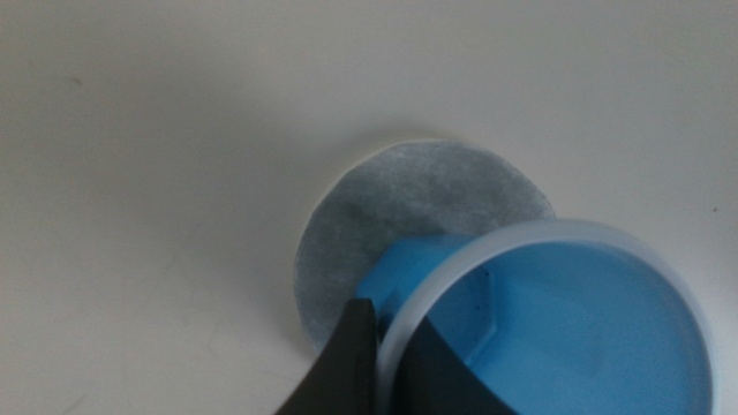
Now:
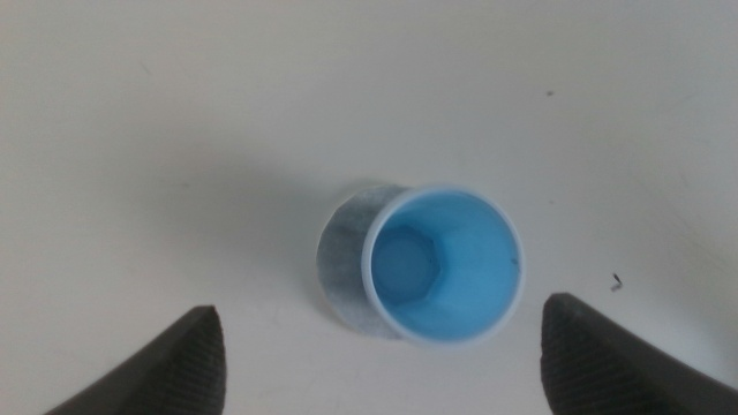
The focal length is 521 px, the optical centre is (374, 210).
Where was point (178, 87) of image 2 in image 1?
out of view
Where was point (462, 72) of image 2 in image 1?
out of view
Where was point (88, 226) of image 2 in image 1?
out of view
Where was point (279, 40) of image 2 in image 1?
out of view
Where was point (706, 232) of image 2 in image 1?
out of view
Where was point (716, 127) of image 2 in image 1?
out of view
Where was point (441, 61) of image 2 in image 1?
out of view
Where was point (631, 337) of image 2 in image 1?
on the gripper
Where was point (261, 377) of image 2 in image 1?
out of view
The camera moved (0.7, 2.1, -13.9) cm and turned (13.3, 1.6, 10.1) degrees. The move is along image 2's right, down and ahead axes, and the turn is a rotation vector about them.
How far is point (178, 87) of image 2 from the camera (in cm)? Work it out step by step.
Same point in image 1: out of view, so can't triangulate
Depth ≈ 28.8 cm
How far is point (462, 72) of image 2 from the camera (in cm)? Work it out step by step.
Same point in image 1: out of view, so can't triangulate
Depth ≈ 32.5 cm
